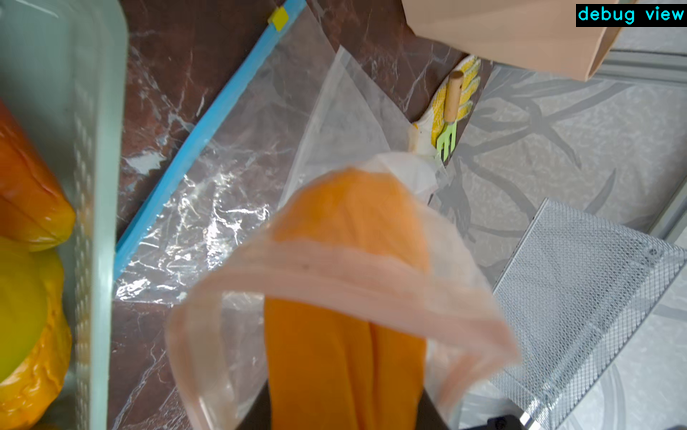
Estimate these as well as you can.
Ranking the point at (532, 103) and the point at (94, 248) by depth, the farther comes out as the point at (532, 103).
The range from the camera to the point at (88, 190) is 4.1 inches.
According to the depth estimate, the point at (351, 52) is 9.8 inches from the camera.
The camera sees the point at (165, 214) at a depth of 7.5 inches.
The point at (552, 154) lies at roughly 20.6 inches from the camera.
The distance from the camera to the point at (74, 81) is 4.9 inches.
